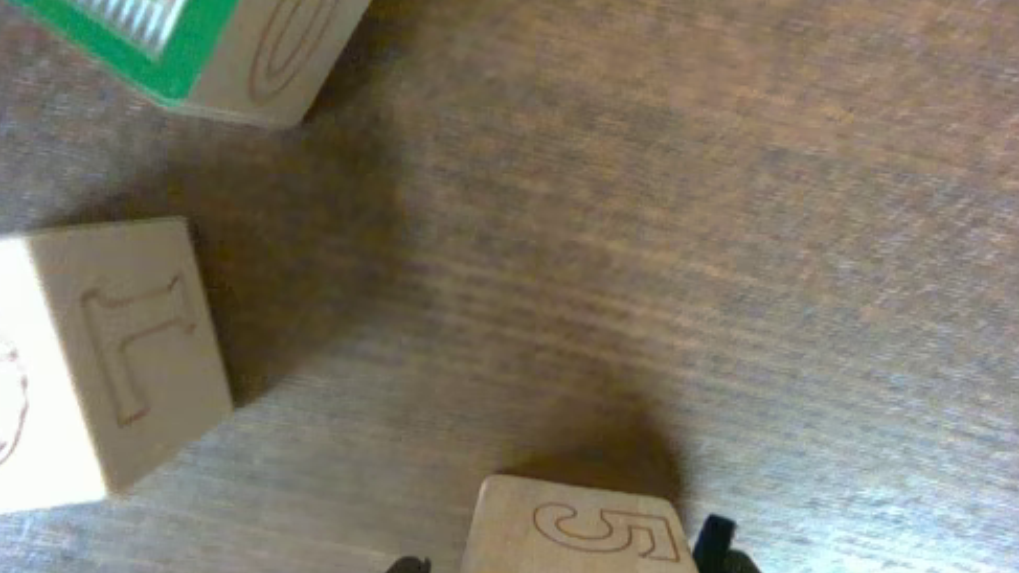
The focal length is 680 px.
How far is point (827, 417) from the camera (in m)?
0.10
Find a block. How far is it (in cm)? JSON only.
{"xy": [44, 369], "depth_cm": 7.1}
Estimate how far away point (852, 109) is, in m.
0.09
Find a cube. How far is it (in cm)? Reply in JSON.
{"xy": [227, 38], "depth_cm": 6.4}
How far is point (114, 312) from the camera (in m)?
0.08
